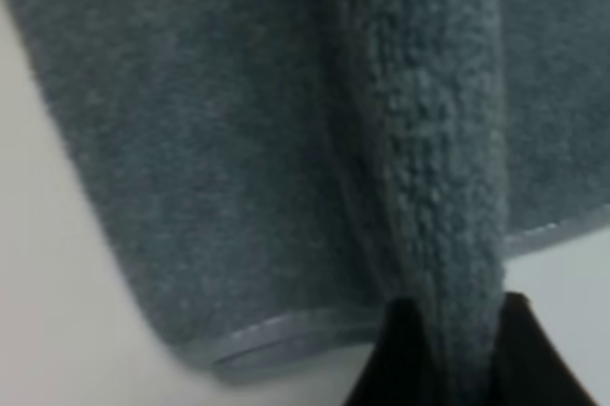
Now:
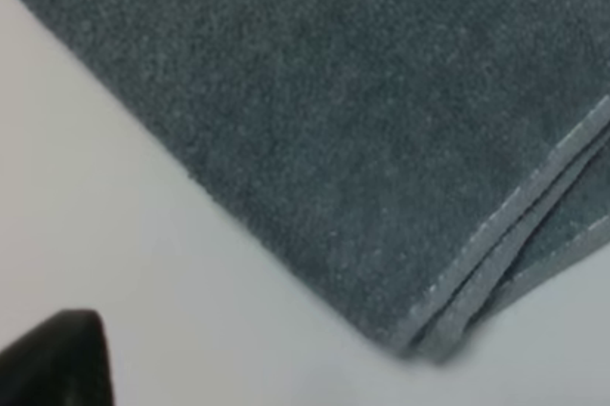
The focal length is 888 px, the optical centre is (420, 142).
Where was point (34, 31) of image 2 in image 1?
out of view
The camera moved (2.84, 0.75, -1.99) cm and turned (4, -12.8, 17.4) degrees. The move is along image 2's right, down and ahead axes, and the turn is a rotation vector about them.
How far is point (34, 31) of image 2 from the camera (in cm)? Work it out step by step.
In image 1: out of view, so can't triangulate
Estimated depth ≈ 23.5 cm
